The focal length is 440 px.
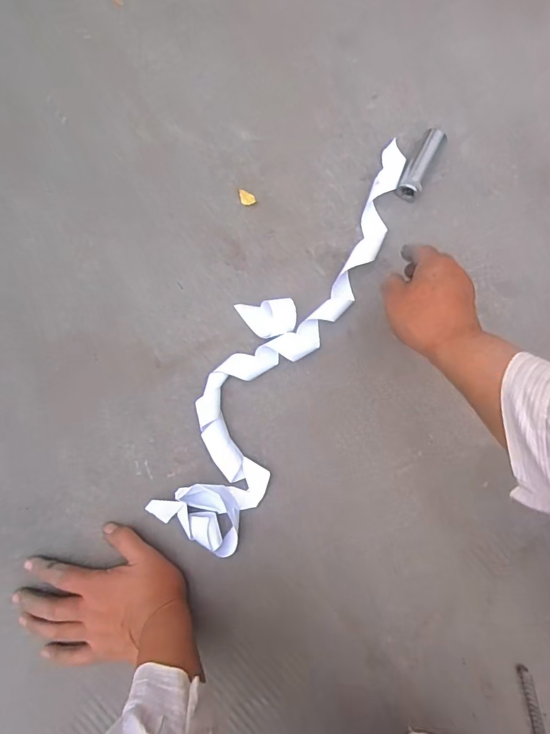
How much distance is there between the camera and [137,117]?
1.663 ft

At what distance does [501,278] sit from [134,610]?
518mm

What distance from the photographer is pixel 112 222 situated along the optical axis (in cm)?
49.8

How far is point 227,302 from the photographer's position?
483 millimetres

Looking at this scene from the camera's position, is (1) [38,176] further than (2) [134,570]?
Yes

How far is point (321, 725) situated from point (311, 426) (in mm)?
299

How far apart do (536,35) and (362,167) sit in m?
0.284

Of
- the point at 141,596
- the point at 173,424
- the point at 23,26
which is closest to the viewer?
the point at 141,596

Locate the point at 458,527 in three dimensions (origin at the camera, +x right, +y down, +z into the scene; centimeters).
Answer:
(19.7, 17.2, 47.1)

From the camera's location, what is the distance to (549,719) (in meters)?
0.452

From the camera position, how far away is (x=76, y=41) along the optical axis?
51.5cm

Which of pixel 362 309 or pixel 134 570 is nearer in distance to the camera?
pixel 134 570

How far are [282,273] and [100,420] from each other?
0.254 meters

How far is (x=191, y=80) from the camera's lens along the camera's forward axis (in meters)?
0.518

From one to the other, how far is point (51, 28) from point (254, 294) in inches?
15.65

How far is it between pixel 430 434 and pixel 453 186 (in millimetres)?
290

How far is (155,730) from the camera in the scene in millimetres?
289

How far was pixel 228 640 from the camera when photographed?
44.8cm

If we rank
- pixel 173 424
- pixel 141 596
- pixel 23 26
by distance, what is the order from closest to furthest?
pixel 141 596
pixel 173 424
pixel 23 26

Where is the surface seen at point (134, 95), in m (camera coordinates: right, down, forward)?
(-0.164, -0.315, 0.511)

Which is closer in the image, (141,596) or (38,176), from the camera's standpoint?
(141,596)

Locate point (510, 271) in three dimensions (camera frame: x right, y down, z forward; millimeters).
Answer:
(272, -110, 510)

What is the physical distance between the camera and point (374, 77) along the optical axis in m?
0.529
